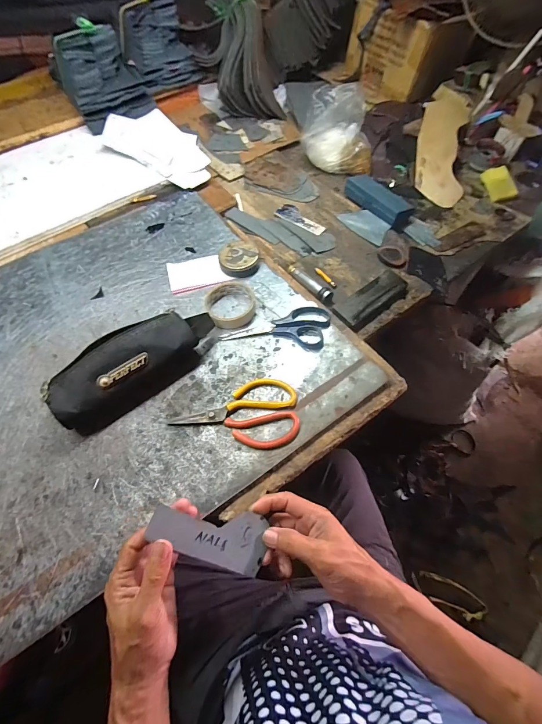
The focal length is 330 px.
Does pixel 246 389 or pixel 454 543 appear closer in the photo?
pixel 246 389

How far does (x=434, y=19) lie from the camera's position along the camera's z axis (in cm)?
81.2

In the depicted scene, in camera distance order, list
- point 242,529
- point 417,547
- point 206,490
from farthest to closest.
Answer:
1. point 417,547
2. point 206,490
3. point 242,529

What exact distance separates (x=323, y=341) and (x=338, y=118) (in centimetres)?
56.7

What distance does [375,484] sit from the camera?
4.221 feet

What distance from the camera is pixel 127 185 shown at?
2.458 feet

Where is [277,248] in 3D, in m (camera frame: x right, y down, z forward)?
(0.014, -0.233, 0.690)

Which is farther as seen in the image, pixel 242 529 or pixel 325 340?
pixel 325 340

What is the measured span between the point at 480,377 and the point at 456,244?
55.2 centimetres

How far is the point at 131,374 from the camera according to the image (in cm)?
46.2

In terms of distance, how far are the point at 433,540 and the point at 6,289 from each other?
1.445 meters

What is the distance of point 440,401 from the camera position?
1.233 meters

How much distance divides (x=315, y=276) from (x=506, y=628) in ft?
4.292

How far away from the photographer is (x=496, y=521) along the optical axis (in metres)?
1.217

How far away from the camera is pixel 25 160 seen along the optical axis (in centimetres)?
79.0

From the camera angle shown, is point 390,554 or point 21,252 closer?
point 390,554

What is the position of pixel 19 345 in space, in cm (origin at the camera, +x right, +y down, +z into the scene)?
(-42.4, -2.8, 56.2)

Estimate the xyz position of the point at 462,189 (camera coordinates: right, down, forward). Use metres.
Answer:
(0.451, -0.406, 0.786)

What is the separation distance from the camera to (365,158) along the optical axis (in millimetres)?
806

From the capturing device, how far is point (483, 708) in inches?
11.89

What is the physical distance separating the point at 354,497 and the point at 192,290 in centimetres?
51.6

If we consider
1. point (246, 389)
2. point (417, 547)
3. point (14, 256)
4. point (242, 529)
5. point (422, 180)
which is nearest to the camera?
point (242, 529)

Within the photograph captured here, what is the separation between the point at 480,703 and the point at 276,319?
496 millimetres
